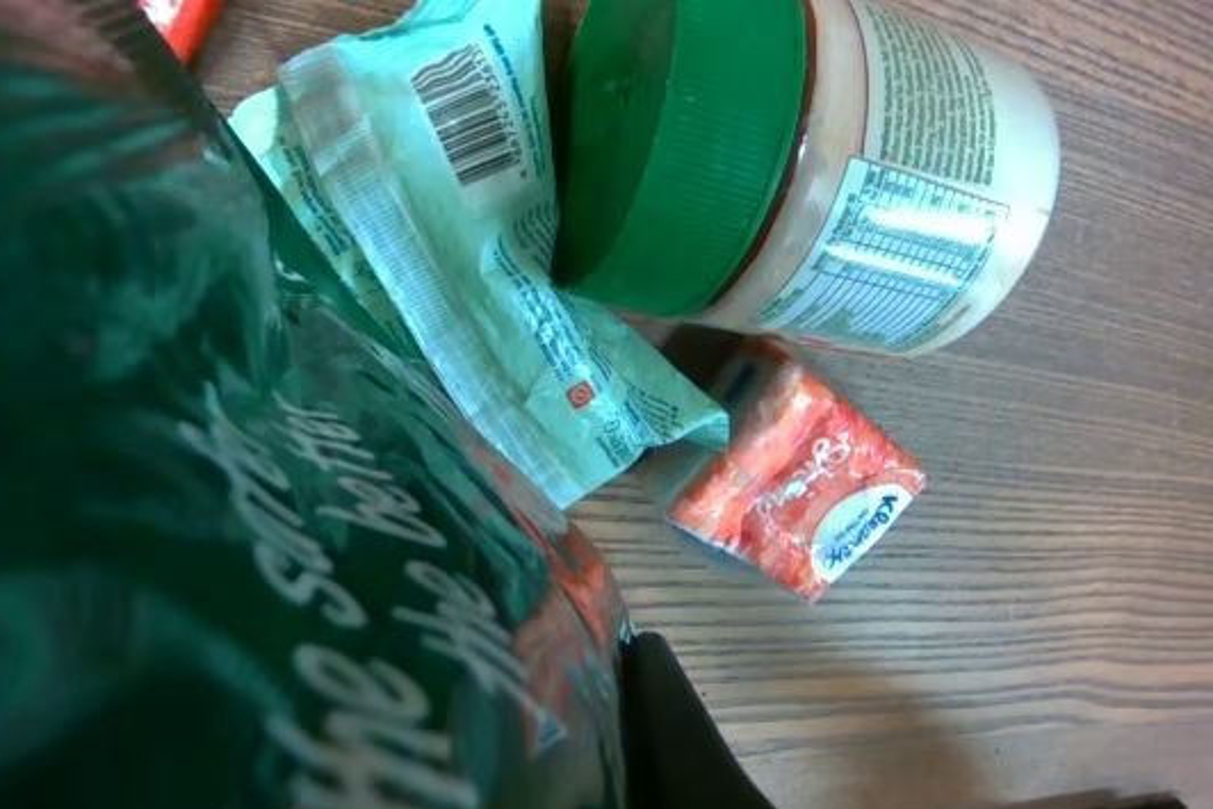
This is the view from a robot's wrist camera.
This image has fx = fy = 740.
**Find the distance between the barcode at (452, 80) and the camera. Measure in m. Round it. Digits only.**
0.13

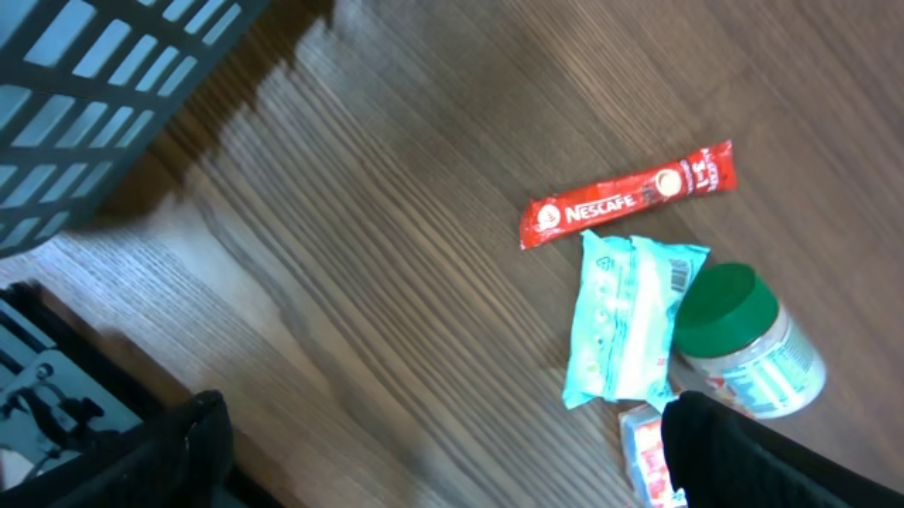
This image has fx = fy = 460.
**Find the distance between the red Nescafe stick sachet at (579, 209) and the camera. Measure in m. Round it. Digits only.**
0.31

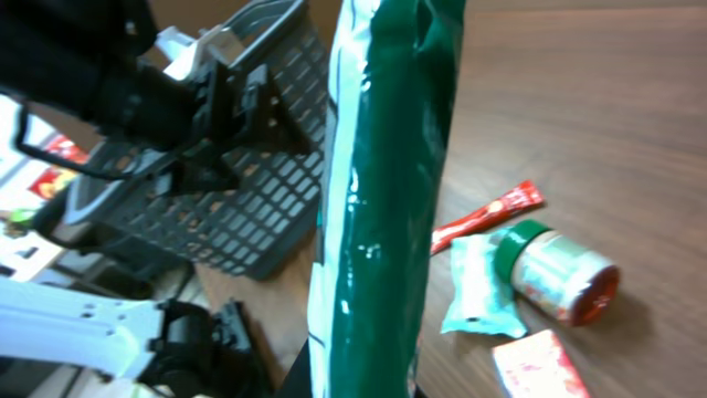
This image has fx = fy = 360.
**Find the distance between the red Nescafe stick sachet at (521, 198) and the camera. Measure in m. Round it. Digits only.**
0.42

